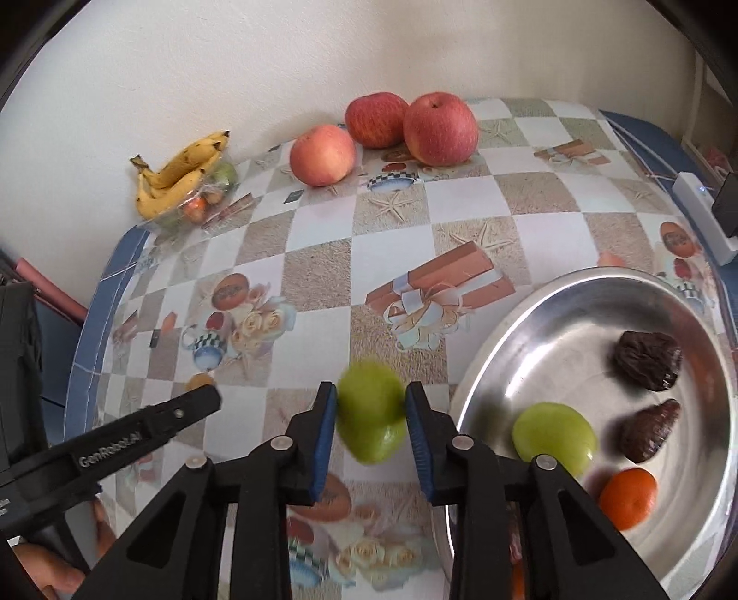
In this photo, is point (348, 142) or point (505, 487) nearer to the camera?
point (505, 487)

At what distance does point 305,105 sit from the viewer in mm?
322

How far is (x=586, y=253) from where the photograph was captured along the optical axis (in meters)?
0.161

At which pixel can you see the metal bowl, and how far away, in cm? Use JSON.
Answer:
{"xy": [485, 351], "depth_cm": 13.6}

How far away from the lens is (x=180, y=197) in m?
0.306

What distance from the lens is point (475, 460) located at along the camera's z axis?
0.224 feet

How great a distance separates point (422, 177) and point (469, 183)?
0.154ft

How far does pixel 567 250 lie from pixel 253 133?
450mm

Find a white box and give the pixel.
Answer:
(701, 217)

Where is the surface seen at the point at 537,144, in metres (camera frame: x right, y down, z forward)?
(0.189, -0.193, 0.231)

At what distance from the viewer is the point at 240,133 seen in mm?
352

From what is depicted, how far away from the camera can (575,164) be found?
0.204m

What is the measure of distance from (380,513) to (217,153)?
46.0 cm

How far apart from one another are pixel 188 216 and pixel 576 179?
1.580ft

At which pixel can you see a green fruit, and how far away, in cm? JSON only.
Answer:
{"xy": [369, 425], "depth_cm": 10.8}

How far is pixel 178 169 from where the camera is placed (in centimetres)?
30.2

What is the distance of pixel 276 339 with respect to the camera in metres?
0.218

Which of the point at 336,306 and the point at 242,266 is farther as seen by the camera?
the point at 242,266

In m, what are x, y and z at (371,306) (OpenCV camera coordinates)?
(0.002, -0.007, 0.202)

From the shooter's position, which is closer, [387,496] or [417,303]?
[387,496]
